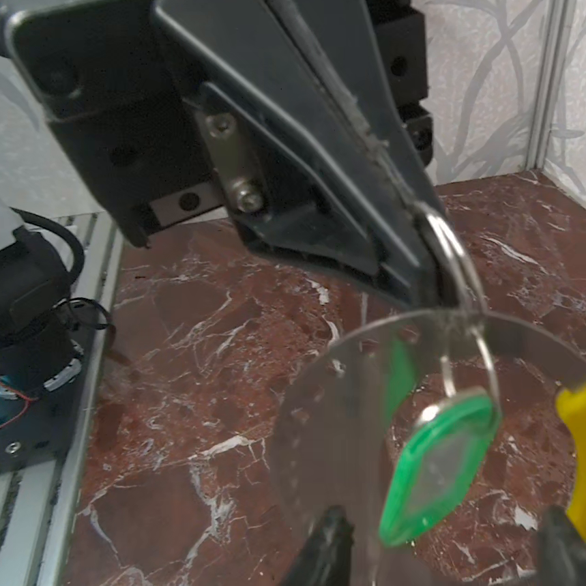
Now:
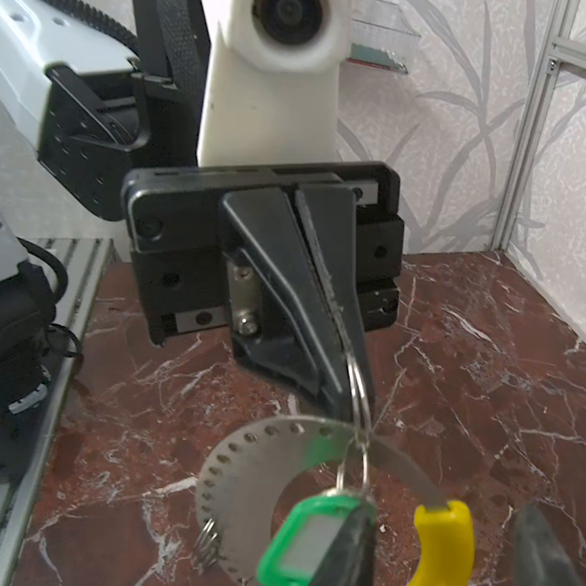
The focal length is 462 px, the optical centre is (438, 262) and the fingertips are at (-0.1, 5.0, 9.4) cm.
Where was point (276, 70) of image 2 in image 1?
out of view
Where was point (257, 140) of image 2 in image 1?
out of view
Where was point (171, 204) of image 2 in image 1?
[78, 33]
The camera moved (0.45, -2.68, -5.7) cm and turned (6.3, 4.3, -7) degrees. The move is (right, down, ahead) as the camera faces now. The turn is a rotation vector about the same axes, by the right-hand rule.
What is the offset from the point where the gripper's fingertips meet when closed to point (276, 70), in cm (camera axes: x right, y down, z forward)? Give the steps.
Match in image 1: out of view, so can't triangulate
Depth ≈ 14.3 cm
Right of the camera ≈ -5.0 cm
Down from the camera ≈ -5.6 cm
Offset = (right, down, depth) − fingertips = (-5.0, -5.6, 14.3) − (-0.1, 5.0, 9.4) = (-4.9, -10.6, 4.9) cm
Between the fingers? no
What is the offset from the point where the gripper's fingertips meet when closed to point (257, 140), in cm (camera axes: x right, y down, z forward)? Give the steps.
Match in image 1: out of view, so can't triangulate
Depth ≈ 17.3 cm
Right of the camera ≈ -6.8 cm
Down from the camera ≈ -4.3 cm
Offset = (right, down, depth) − fingertips = (-6.8, -4.3, 17.3) − (-0.1, 5.0, 9.4) = (-6.7, -9.3, 7.9) cm
Between the fingers? no
